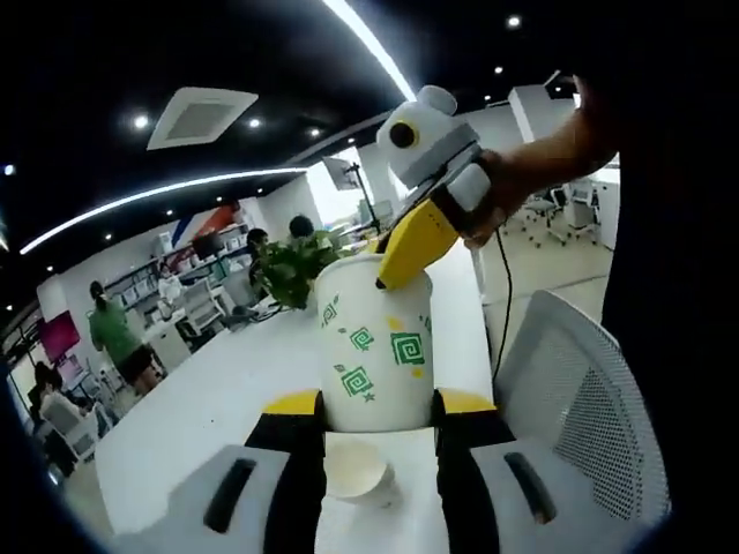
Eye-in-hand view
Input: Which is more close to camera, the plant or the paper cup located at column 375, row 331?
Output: The paper cup
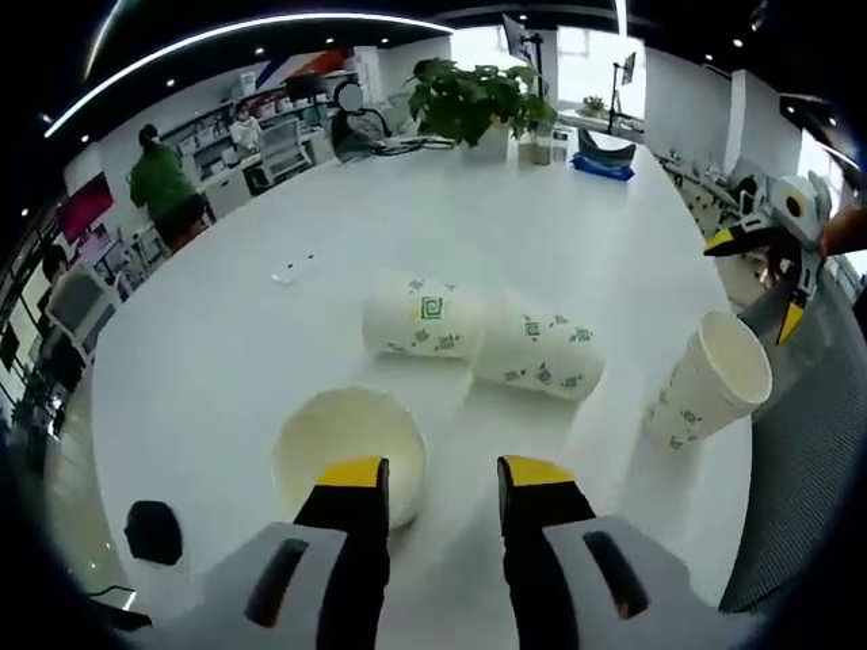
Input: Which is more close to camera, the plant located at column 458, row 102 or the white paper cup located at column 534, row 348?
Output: The white paper cup
